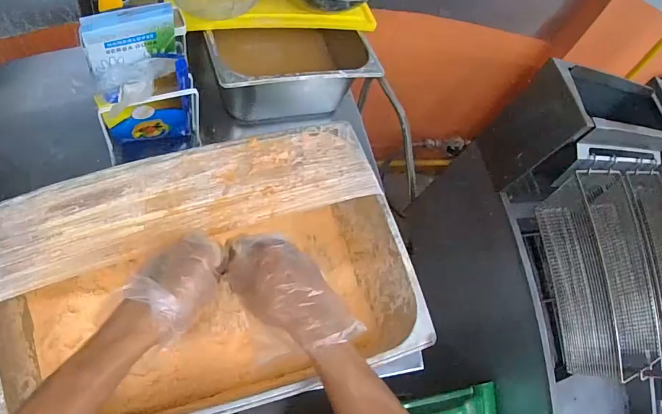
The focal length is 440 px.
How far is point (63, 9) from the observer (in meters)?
0.761

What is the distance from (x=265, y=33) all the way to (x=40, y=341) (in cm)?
63.6

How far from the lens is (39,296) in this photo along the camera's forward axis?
0.523m

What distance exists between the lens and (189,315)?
1.265 ft

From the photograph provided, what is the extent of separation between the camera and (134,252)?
0.471 metres

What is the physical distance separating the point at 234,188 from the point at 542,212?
567 mm

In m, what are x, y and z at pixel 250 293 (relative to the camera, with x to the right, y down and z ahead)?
(-0.080, 0.086, 0.429)

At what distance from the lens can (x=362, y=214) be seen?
0.630 m

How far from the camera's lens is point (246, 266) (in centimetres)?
43.8

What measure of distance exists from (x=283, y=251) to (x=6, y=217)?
354 mm

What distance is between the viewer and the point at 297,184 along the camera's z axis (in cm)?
56.2

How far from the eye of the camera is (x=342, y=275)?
66.9cm

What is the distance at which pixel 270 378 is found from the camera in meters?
0.586

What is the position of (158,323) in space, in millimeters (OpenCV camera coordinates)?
(-149, 101, 355)

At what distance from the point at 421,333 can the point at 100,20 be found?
547 millimetres

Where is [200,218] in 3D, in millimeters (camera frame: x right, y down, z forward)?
(-153, 13, 507)
